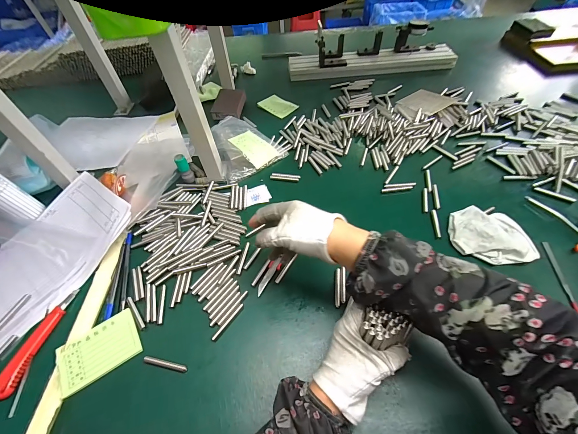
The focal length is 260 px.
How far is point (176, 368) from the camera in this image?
328 mm

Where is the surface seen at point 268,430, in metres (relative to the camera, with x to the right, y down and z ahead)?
(-0.019, 0.205, 0.250)

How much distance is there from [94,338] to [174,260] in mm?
142

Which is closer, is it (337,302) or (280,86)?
(337,302)

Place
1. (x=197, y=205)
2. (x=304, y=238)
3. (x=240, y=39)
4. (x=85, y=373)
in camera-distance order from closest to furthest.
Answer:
1. (x=304, y=238)
2. (x=85, y=373)
3. (x=197, y=205)
4. (x=240, y=39)

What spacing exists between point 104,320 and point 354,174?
488 mm

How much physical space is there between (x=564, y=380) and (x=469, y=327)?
58 mm

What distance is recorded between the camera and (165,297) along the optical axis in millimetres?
388

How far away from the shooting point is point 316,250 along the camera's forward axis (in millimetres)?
265

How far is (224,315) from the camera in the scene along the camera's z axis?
0.363 m

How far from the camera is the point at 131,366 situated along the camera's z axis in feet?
1.089

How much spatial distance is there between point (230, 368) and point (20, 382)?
0.268m

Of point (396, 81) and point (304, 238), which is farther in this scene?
point (396, 81)

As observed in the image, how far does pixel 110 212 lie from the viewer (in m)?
0.443

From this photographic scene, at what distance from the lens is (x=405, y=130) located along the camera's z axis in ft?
1.909

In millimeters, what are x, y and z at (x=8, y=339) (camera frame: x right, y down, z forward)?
(-399, 174, 370)

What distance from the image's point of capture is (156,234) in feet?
1.494

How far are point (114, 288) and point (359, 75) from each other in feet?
2.606

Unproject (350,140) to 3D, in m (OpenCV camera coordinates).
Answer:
(0.138, -0.173, 0.589)

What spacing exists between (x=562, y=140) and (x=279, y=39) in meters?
0.924

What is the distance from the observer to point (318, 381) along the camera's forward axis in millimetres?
266

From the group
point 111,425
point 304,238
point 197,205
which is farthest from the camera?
point 197,205

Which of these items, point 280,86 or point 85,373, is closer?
point 85,373
